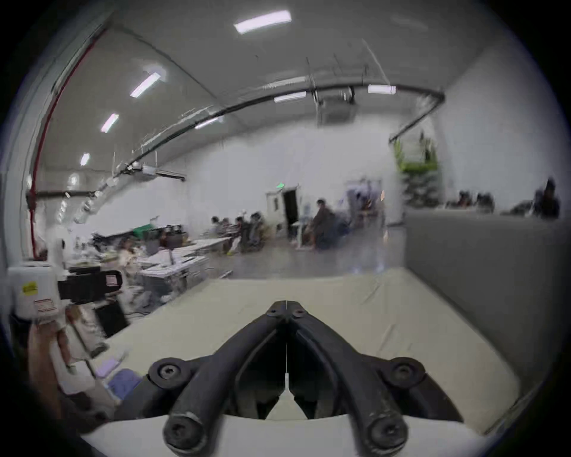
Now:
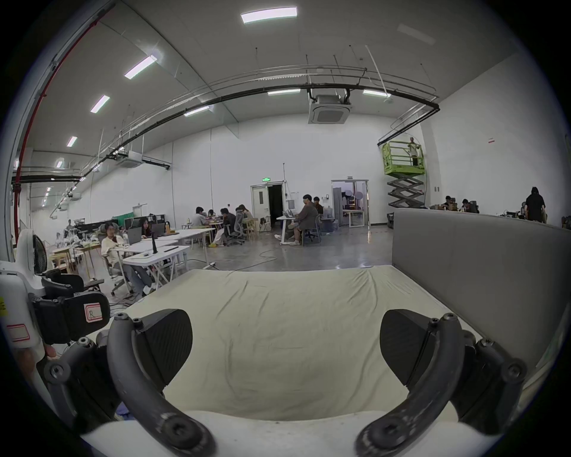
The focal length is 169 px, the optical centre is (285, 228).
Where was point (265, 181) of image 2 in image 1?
[279, 187]
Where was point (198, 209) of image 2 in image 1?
[214, 218]
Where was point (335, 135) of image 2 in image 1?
[345, 137]
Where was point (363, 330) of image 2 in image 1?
[371, 335]
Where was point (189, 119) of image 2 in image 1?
[200, 131]
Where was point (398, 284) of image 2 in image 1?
[409, 288]
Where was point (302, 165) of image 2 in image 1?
[314, 169]
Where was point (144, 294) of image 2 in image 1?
[161, 303]
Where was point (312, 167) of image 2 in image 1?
[325, 171]
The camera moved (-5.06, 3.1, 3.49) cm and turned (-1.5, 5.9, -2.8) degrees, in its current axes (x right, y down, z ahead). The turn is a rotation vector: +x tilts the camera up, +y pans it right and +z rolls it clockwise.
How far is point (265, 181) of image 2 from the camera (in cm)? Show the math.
In image 1: (279, 187)
Lens distortion: small
Without the rotation = (279, 187) rotated by (1.5, -5.9, 2.8) degrees = (264, 181)
Parallax in x = 264 - 265 = -1 px, too small to triangulate
Depth ~ 709.5 cm
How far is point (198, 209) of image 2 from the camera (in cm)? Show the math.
In image 1: (214, 218)
Lens distortion: too large to triangulate
Depth ~ 482.4 cm
